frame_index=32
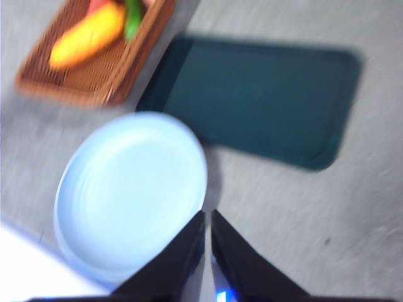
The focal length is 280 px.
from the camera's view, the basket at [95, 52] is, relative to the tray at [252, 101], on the left.
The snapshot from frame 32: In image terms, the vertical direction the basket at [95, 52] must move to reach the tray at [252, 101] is down.
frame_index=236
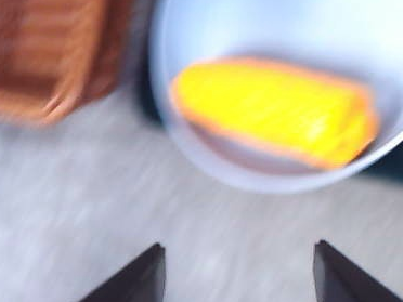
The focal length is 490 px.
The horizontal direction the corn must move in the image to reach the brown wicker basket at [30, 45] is left.
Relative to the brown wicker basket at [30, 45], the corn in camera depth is closer.
